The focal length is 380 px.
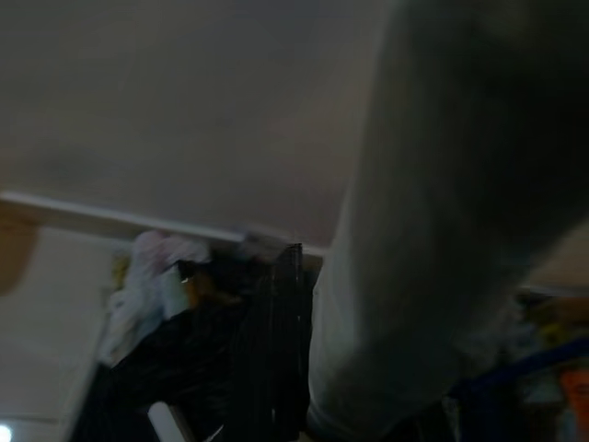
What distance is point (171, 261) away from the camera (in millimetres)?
680

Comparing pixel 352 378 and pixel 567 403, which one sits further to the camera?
pixel 567 403

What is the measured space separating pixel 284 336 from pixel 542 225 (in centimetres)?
4.4

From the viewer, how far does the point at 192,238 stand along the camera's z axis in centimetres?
70.9

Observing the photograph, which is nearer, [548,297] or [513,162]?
[513,162]

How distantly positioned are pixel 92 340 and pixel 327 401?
2.242 feet

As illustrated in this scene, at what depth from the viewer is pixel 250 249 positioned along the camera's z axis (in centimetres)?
72.7

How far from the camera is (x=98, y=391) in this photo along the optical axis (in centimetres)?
58.6

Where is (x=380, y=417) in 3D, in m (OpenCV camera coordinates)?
(0.014, 0.033, 0.062)

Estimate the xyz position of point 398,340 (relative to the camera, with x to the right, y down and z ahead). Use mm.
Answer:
(14, 17, 53)

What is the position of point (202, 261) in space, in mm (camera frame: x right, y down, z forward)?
(-179, 77, 704)

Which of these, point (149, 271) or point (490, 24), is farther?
point (149, 271)

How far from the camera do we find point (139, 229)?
2.296 ft

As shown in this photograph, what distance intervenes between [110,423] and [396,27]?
2.243 feet

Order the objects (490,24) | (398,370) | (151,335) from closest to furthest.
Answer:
1. (490,24)
2. (398,370)
3. (151,335)

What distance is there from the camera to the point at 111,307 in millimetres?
651

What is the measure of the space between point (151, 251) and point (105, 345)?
171mm

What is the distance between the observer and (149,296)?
651 millimetres

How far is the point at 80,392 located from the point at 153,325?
14.1 centimetres

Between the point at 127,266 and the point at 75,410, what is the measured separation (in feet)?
0.79

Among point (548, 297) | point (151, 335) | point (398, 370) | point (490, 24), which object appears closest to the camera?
point (490, 24)

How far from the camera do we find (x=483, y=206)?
1.69 inches

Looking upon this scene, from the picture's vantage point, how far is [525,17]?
0.110 feet
